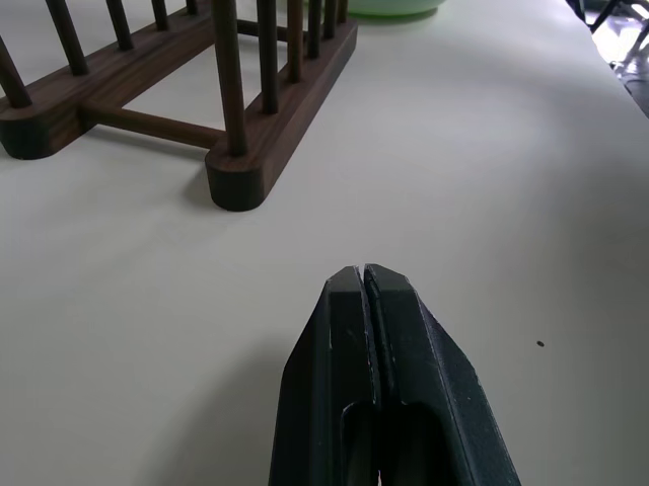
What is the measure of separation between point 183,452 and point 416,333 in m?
0.073

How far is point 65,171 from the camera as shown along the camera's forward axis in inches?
7.13

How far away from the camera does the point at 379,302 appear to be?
0.075 metres

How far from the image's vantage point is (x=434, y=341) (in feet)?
0.222

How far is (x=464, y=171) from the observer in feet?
0.684

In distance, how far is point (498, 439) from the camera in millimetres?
57

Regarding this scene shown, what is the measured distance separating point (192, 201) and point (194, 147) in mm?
44

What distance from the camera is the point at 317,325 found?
7.2 cm

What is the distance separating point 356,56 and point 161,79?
0.480ft

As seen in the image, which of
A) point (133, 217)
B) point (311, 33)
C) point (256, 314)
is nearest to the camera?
point (256, 314)

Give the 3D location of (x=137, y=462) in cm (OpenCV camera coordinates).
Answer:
(-4.7, 5.5, 9.9)

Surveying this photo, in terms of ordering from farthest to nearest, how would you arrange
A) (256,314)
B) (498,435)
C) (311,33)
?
(311,33) → (256,314) → (498,435)

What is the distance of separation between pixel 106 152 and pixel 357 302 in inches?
6.83

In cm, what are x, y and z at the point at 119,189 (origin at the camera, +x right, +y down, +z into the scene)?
(-9.0, -2.5, 17.5)

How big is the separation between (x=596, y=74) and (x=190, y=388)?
0.397 metres

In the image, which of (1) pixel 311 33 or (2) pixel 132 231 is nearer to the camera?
(2) pixel 132 231

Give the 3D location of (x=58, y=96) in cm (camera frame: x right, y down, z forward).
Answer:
(-12.8, -7.2, 19.0)

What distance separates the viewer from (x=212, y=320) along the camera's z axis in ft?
0.432

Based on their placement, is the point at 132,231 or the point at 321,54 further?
the point at 321,54

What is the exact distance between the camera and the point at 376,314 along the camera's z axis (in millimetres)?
73

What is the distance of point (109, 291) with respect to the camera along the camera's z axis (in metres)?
0.137

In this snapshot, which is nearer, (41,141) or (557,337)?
(557,337)

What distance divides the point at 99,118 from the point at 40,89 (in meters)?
0.033
